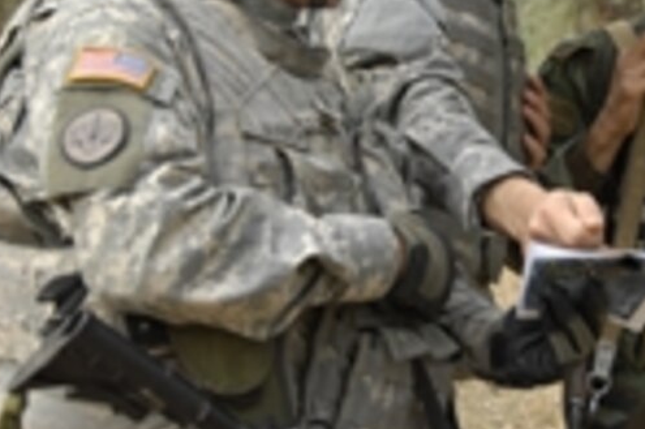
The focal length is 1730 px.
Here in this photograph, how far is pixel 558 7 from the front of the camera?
22.3m

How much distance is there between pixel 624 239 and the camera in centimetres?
309

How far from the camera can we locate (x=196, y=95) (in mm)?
2216

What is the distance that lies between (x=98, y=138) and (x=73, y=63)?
115 mm

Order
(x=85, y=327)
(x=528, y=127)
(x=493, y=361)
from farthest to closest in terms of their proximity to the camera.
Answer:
(x=528, y=127) > (x=493, y=361) > (x=85, y=327)

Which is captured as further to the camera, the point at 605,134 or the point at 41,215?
the point at 605,134

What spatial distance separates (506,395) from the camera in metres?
8.94

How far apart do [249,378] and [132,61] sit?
1.40 feet

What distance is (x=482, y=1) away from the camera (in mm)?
2888

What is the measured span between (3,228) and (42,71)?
257 millimetres

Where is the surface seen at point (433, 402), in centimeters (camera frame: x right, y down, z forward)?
(16, 27, 250)

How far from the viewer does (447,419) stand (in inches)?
101

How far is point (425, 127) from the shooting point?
2528 mm

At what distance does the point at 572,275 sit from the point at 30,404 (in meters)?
0.73

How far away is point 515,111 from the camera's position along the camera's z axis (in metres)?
2.96

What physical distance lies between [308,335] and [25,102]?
0.48 m

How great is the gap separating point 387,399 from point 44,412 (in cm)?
49

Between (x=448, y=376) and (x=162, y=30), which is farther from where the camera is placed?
(x=448, y=376)

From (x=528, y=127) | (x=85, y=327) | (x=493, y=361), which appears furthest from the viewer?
(x=528, y=127)

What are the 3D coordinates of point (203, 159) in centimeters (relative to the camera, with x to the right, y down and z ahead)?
(-14, -7, 214)

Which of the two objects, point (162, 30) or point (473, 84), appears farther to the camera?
point (473, 84)

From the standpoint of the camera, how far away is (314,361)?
235cm

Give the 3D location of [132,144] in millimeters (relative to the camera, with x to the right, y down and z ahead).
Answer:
(-225, -84, 2077)
